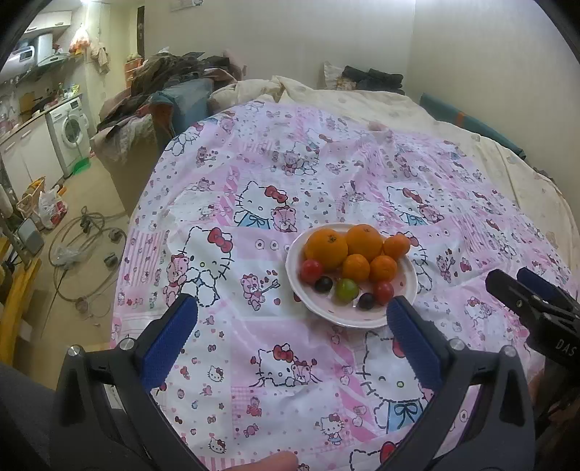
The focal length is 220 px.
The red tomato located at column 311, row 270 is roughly 3.3cm across.
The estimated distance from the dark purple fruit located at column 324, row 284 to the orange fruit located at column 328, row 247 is 5.1cm.
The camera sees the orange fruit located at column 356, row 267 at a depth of 29.5cm.
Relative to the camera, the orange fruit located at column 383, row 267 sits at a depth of 29.8cm.
